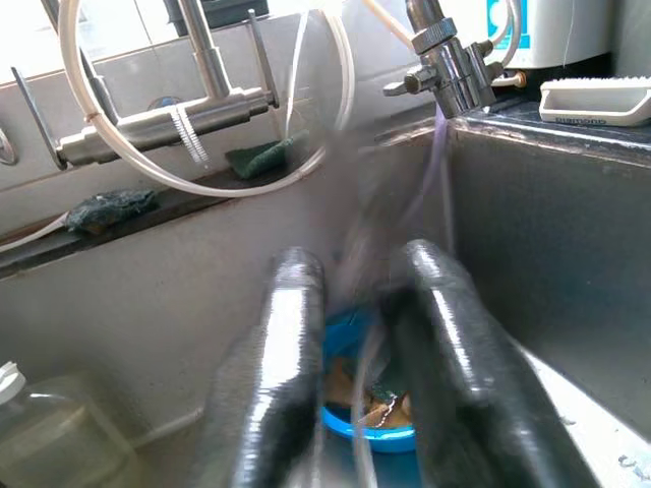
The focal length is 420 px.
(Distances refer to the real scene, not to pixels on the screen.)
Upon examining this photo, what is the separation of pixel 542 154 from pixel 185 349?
364mm

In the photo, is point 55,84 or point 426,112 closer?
point 55,84

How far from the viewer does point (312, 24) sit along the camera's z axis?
382mm

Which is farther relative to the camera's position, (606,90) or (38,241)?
(38,241)

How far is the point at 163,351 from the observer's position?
0.395 m

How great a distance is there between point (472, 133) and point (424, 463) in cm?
34.4

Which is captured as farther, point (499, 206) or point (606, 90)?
point (499, 206)

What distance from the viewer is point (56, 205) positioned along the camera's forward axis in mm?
371

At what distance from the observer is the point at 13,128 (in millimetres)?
340

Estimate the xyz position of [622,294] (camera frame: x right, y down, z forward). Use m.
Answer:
(0.204, 0.036, 0.276)

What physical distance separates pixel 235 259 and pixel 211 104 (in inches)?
5.62

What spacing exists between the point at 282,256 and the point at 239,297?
32.5 cm

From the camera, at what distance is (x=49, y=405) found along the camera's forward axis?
1.067ft

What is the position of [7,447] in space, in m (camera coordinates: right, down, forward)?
(-0.247, 0.159, 0.311)

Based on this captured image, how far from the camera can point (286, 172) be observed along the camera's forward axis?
37.0 cm

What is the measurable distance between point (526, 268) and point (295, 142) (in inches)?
9.31

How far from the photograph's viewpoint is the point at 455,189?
418 mm

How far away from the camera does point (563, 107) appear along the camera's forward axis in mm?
304

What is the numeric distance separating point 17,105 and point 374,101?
32.3 cm

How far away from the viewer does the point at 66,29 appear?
0.292 metres

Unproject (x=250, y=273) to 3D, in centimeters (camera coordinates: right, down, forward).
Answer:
(-7.6, 3.1, 40.0)

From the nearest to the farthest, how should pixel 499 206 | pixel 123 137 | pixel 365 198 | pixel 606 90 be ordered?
pixel 606 90 → pixel 123 137 → pixel 499 206 → pixel 365 198

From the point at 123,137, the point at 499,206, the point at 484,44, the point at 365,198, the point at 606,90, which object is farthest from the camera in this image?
the point at 365,198
